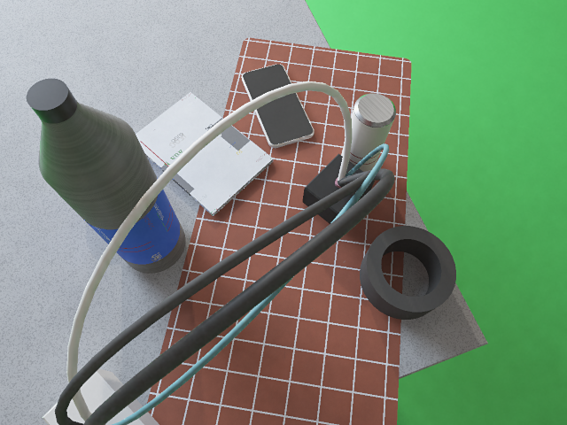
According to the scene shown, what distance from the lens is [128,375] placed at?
52.7 centimetres

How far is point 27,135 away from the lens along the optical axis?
67.0 centimetres

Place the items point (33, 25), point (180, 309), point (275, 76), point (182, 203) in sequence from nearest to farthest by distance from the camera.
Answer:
point (180, 309)
point (182, 203)
point (275, 76)
point (33, 25)

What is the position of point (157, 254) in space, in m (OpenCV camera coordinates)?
(-0.156, 0.052, 0.532)

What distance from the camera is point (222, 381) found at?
527 millimetres

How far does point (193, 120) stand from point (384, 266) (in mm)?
365

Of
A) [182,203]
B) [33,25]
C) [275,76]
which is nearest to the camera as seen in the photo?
[182,203]

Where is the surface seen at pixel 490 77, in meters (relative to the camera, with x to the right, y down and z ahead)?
(0.768, -0.501, 1.596)

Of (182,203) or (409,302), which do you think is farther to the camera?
(182,203)

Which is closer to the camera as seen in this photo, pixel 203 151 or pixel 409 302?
pixel 409 302

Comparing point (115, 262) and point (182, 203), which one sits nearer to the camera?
point (115, 262)

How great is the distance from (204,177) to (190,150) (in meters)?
0.258

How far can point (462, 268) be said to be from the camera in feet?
4.208

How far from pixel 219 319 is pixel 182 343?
28mm

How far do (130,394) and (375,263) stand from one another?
13.50 inches

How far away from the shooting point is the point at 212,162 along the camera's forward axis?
64.5cm

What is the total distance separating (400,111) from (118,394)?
1.931 ft

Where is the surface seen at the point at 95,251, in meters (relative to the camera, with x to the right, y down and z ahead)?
(-0.260, 0.053, 0.593)

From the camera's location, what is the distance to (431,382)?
114.7 cm

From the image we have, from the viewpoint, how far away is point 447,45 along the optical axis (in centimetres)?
165.8

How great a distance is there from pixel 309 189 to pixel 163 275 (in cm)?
22.9

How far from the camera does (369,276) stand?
1.759 feet

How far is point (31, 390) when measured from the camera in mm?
518
